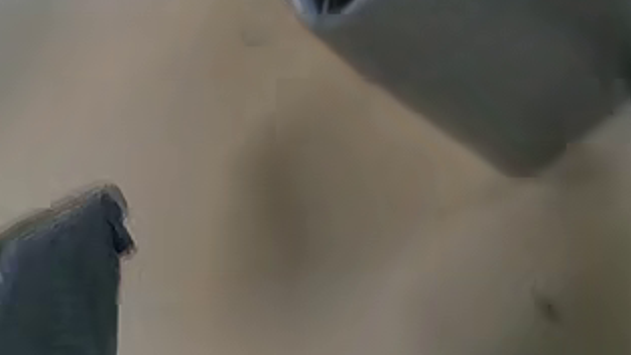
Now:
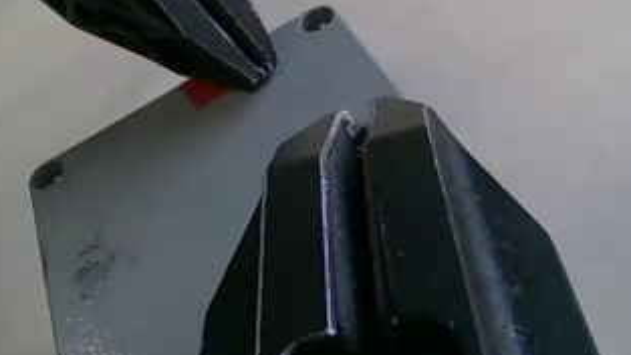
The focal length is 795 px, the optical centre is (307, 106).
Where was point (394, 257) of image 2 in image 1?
on the gripper
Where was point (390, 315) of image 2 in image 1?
on the gripper
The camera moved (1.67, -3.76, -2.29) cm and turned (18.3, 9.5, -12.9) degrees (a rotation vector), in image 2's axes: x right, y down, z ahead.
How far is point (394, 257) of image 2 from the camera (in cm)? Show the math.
Match in image 1: it moves with the camera, so can't triangulate
Estimated depth ≈ 6.7 cm
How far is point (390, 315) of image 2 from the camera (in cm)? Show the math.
Match in image 1: it moves with the camera, so can't triangulate
Estimated depth ≈ 6.4 cm
